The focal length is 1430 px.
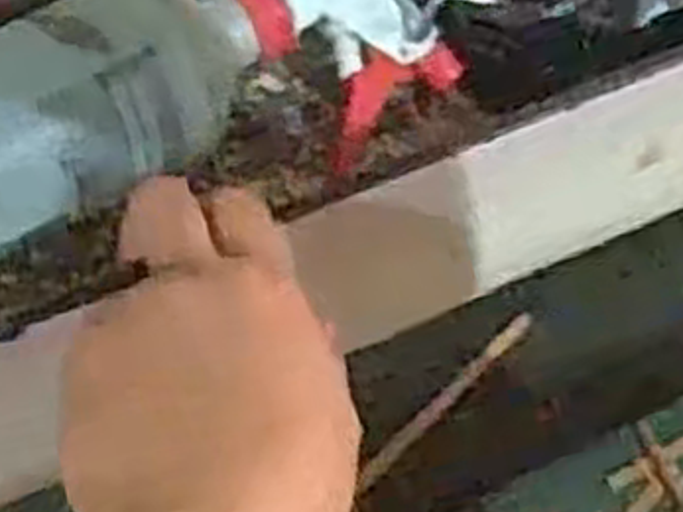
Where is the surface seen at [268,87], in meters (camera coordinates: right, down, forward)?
(-0.027, -0.063, 0.534)

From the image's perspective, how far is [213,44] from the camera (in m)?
0.48

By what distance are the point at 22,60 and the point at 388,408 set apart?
469 millimetres

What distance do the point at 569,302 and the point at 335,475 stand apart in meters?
0.56

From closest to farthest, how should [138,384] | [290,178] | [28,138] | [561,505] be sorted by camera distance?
1. [138,384]
2. [28,138]
3. [290,178]
4. [561,505]

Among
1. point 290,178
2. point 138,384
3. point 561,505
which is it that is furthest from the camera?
point 561,505

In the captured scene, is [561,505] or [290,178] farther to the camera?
[561,505]

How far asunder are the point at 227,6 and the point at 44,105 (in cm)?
8.2

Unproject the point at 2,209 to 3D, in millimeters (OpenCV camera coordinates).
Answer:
(-106, -14, 442)

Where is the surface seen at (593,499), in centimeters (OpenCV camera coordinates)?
(15.3, 14.8, 89.4)

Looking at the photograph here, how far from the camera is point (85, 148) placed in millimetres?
457

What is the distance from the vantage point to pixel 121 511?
1.141ft

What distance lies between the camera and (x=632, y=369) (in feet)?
3.03

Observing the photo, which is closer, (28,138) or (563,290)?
(28,138)

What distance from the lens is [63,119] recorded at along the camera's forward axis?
0.45 meters

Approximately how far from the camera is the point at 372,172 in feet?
1.71

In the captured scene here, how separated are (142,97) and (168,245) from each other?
78 mm

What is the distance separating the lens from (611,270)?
0.93m

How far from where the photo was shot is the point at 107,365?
1.200ft

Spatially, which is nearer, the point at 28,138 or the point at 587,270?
the point at 28,138

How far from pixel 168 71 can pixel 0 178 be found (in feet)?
0.21

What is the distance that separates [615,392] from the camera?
36.11 inches
